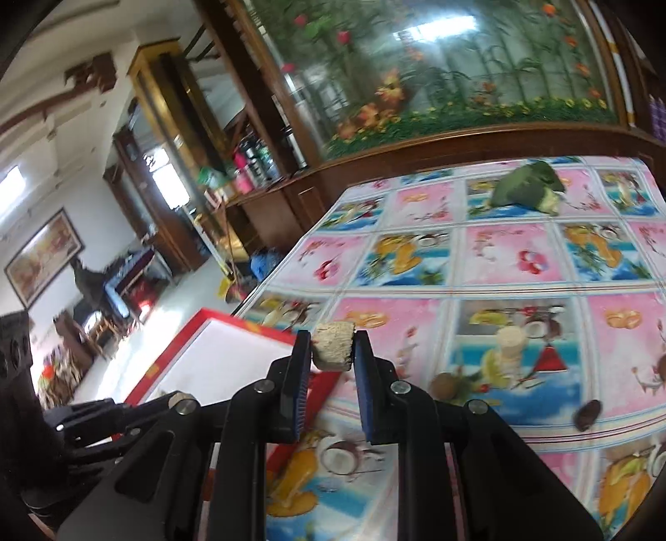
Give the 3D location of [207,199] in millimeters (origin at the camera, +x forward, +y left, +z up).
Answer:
(1850, 996, 609)

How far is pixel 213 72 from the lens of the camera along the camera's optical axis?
9.511ft

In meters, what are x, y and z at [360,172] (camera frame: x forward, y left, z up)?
(1.288, -0.164, 0.542)

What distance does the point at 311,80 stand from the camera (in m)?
1.099

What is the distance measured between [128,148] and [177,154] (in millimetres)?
1786

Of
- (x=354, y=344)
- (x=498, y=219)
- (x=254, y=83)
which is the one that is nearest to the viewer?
(x=354, y=344)

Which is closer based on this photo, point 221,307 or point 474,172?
point 474,172

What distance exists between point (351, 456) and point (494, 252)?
0.269 metres

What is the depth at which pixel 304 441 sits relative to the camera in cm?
18.3

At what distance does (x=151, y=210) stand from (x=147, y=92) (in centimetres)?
188.5

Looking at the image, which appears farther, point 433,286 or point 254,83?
point 254,83

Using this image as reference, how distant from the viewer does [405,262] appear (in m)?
0.326

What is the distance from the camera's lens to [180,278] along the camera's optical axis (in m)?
3.492

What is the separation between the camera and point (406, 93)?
96.5 centimetres

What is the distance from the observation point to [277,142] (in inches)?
56.12

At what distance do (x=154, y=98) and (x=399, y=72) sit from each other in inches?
77.25

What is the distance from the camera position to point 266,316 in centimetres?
35.1
